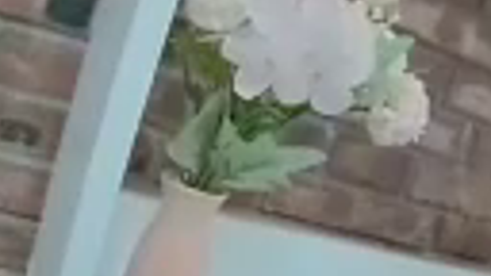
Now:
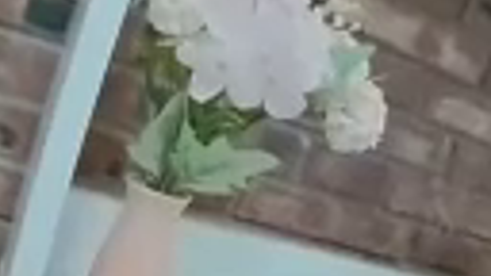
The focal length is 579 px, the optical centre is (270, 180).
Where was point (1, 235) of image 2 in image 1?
[28, 235]
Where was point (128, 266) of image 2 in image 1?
[164, 264]
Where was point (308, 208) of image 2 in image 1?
[333, 199]
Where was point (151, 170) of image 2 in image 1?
[188, 167]
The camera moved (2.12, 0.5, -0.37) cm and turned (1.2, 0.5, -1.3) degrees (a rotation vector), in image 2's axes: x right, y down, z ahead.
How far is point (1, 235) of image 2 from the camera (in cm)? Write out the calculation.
Match in image 1: (28, 235)
Lens distortion: too large to triangulate
Depth by eye ≈ 54.2 cm
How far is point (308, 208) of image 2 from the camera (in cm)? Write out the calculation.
Match in image 1: (333, 199)
Lens distortion: small
Corrected for the turn = (333, 199) rotated by (-1.2, -0.5, 1.3) degrees = (327, 212)
Parallax in x = 327 − 308 = 19 px
Pixels from centre = 327 − 270 = 57 px
Depth = (focal length × move right − pixels from centre × move ahead) ÷ parallax = (579 × 2.12 − 57 × (-0.37)) ÷ 19 = (1227.48 − (-21.09)) ÷ 19 = 1248.57 ÷ 19 = 65.7 cm
